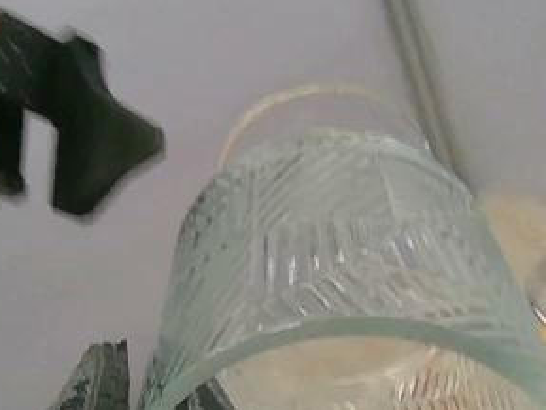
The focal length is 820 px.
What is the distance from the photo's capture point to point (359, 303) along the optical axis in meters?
0.118

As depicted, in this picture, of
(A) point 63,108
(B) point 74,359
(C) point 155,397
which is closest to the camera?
(C) point 155,397

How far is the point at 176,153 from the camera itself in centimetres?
95.0

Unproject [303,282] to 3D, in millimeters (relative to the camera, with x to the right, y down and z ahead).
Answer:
(4, 12, 122)

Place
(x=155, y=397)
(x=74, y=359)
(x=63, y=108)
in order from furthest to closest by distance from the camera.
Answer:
1. (x=74, y=359)
2. (x=63, y=108)
3. (x=155, y=397)

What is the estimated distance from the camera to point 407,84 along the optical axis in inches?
44.03

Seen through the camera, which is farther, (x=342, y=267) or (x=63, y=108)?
(x=63, y=108)

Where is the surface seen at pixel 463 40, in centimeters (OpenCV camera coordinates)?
(22.7, -19.8, 103.9)

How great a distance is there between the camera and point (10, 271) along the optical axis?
867 millimetres

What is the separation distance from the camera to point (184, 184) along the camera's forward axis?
3.171 feet

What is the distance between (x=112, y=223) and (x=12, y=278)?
0.130 m

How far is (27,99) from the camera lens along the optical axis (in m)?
0.388

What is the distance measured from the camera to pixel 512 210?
1087 millimetres

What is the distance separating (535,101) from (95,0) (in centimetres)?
52.0

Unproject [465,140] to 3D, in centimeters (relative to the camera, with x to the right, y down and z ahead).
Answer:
(25.2, -8.4, 113.7)

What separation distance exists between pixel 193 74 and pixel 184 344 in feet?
2.771

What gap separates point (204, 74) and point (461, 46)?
32.6cm

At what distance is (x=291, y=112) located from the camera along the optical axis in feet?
3.373

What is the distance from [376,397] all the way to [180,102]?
0.804 metres

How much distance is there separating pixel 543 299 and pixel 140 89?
19.37 inches

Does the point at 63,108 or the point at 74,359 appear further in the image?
the point at 74,359

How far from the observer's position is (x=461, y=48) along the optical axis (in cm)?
105.1
